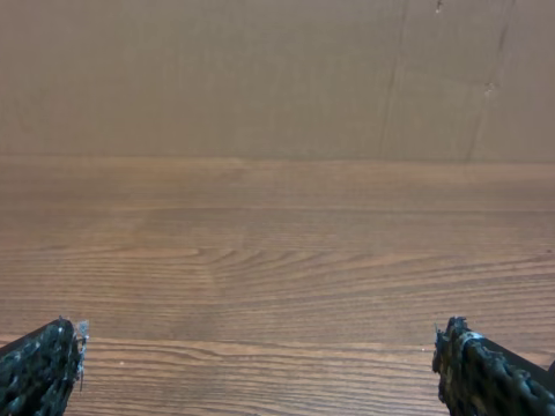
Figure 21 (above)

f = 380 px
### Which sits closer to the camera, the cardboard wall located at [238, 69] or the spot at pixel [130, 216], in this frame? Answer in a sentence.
The spot at pixel [130, 216] sits closer.

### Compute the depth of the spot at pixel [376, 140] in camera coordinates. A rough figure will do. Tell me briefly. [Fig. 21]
Roughly 24 inches.

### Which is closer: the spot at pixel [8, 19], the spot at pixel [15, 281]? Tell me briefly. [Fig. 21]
the spot at pixel [15, 281]

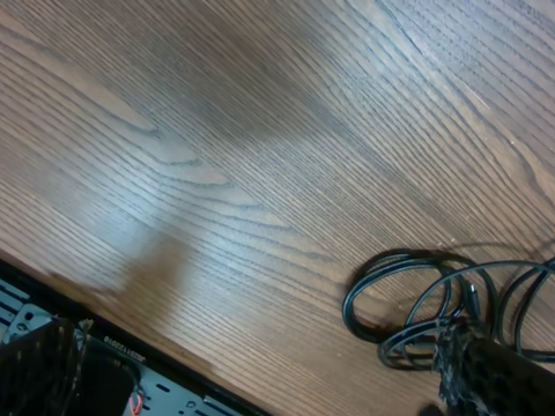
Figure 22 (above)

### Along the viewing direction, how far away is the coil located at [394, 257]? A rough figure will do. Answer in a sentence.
It's 13 inches away.

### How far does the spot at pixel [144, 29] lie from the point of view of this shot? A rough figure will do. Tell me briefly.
Maybe 10 inches.

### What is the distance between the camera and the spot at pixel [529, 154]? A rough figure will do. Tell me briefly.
Around 11 inches.

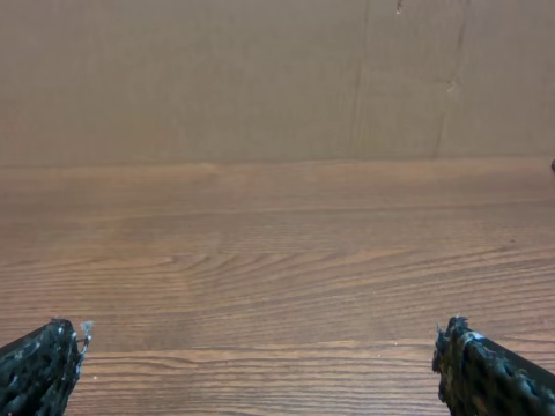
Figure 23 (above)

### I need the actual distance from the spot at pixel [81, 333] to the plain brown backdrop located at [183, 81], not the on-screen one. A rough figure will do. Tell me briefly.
Straight line: 15 inches.

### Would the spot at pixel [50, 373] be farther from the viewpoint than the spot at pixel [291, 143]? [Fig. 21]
no

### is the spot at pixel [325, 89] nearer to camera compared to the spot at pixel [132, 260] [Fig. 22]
yes

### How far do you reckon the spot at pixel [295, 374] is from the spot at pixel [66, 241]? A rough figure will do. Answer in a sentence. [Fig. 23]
My estimate is 12 inches.

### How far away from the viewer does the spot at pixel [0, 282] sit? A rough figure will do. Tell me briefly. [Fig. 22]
Roughly 13 inches from the viewpoint.

